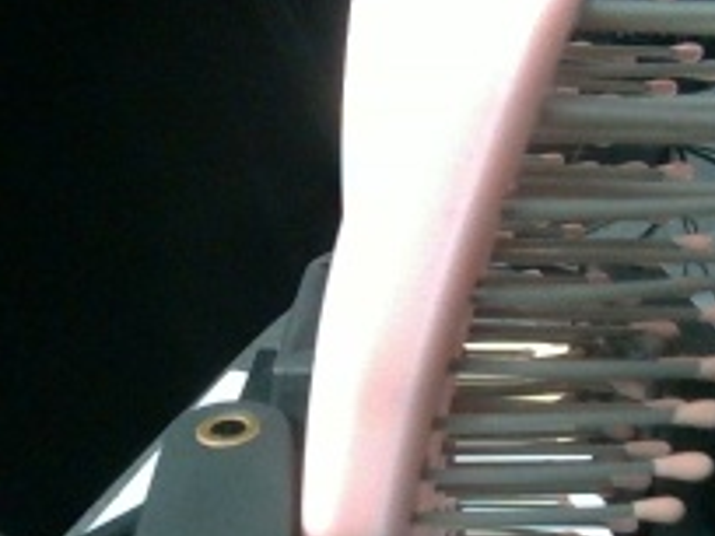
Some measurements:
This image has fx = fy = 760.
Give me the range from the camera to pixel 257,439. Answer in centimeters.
7.3
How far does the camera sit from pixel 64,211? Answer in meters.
1.158
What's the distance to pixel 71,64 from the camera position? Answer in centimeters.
114.5
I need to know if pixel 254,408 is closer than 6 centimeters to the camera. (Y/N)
N
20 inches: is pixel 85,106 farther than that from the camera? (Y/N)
Y
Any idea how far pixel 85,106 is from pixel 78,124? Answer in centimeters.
3.0
